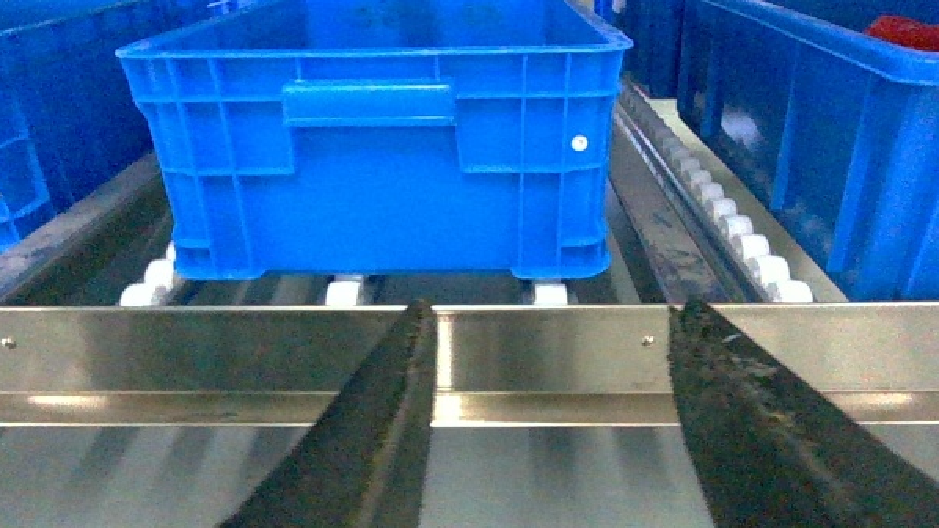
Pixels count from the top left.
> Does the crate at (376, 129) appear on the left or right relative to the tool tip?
left
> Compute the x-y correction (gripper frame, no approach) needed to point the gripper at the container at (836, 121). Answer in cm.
right: 23.8cm, then down: 8.9cm
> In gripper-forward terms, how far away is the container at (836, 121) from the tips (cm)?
about 33.2cm
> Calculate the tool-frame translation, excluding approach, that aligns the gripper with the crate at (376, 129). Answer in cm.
left: 7.2cm, then down: 7.8cm
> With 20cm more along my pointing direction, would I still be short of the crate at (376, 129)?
yes
